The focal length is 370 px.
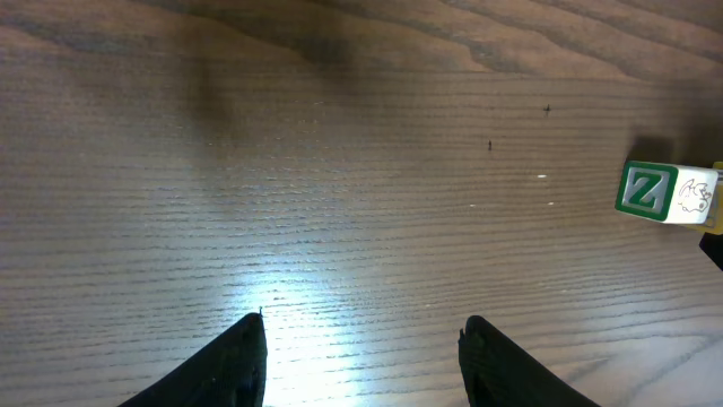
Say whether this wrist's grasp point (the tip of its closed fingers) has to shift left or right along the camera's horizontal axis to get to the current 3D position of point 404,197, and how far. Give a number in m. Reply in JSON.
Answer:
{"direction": "right", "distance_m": 0.021}

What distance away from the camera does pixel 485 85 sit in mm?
179

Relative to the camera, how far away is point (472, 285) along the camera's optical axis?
0.202 metres

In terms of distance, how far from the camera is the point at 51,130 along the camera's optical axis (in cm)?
13.4

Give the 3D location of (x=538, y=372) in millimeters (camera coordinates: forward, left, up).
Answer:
(65, -31, -30)

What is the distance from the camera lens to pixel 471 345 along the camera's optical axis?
0.087 meters

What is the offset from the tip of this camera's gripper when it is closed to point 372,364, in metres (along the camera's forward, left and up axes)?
(0.099, -0.005, -0.051)

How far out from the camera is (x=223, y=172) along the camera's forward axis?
0.154m

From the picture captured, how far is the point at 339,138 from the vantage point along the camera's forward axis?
0.164 meters

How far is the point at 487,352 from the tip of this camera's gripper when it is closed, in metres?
0.033

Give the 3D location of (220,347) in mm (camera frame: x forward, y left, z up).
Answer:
(73, 29, -29)

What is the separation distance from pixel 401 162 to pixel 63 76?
0.137m

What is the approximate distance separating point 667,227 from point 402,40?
21.2 cm

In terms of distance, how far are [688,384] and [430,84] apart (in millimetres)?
310

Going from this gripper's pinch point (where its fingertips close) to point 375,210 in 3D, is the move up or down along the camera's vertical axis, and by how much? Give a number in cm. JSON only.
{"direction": "up", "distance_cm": 3.1}

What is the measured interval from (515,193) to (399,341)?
0.101 meters

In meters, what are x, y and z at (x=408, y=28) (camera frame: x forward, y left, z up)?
(0.163, -0.020, 0.078)

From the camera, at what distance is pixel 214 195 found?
6.09 inches

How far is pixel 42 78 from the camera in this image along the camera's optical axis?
130 millimetres

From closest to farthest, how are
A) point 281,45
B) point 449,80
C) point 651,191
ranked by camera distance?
point 281,45, point 449,80, point 651,191

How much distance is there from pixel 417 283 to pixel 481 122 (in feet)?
0.288

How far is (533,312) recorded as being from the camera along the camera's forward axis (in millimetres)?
219

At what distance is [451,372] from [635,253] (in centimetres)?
14.1

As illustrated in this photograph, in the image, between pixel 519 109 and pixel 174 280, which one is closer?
pixel 174 280

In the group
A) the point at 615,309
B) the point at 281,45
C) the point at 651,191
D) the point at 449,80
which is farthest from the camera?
the point at 615,309

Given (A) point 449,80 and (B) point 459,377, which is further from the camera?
(B) point 459,377

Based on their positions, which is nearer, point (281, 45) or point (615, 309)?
point (281, 45)
